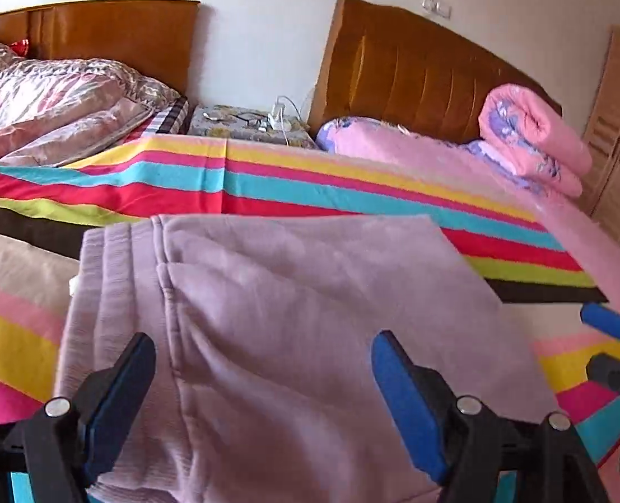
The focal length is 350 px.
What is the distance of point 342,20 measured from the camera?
1.285 metres

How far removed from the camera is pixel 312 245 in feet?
0.846

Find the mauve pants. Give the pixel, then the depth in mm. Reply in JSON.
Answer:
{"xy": [283, 329], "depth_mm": 184}

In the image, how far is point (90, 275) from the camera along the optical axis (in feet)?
0.582

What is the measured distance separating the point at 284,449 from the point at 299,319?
7.6 centimetres

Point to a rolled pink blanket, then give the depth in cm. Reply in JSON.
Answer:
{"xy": [530, 139], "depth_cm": 133.0}

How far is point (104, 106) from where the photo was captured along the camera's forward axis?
953mm

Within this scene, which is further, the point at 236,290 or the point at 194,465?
the point at 236,290

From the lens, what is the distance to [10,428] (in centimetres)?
5.3

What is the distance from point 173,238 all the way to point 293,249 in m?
0.085

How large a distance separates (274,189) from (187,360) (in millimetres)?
320

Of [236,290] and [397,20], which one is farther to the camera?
[397,20]

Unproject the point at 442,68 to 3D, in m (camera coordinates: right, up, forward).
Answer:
(0.702, 0.913, 1.485)

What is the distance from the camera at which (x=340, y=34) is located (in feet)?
4.343

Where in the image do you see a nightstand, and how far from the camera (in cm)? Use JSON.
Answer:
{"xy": [219, 125], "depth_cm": 124.3}

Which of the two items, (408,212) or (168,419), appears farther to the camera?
(408,212)

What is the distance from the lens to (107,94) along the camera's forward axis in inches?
38.77

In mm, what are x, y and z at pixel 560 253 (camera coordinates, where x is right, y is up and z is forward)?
(533, -5, 588)

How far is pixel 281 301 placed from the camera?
0.644 feet

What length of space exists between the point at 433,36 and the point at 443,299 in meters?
1.682
